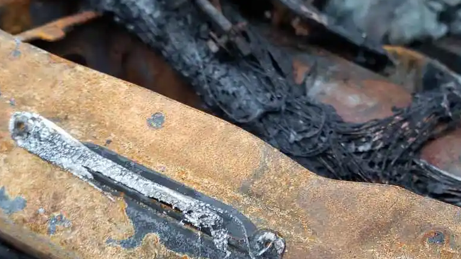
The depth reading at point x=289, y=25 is 44.6 cm.
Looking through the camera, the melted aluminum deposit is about 31.1 cm away.
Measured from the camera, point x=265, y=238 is 29.2 cm away.
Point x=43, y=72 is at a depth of 34.4 cm.
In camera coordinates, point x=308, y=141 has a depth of 38.0 cm.
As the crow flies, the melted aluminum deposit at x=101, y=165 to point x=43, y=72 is 5.7 cm.
